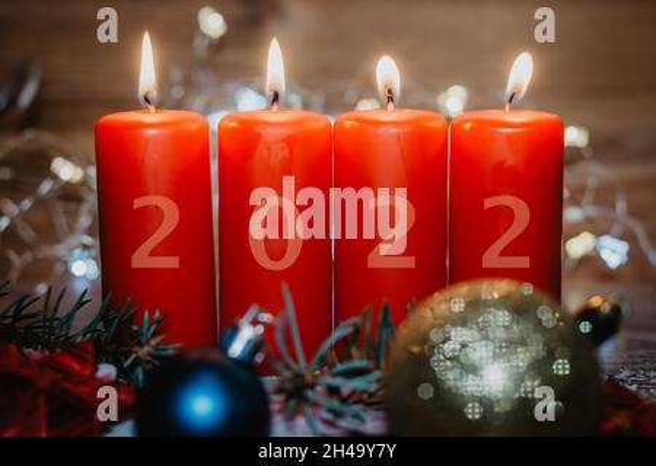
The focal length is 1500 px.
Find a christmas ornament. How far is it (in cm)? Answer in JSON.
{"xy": [492, 366], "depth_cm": 57.4}
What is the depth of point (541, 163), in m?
0.655
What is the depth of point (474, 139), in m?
0.657
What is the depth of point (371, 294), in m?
0.665
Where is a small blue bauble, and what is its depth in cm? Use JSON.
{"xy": [203, 399], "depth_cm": 56.5}
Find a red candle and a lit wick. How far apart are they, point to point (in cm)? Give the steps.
Red candle: at (274, 211), depth ≈ 65.7 cm
Lit wick: at (147, 76), depth ≈ 67.2 cm
Offset in the image plane ≈ 8.4 cm
Depth offset = 67.2 - 65.7 = 1.5 cm
Straight-line distance = √(offset in the image plane² + depth offset²) = √(8.4² + 1.5²) = 8.5 cm
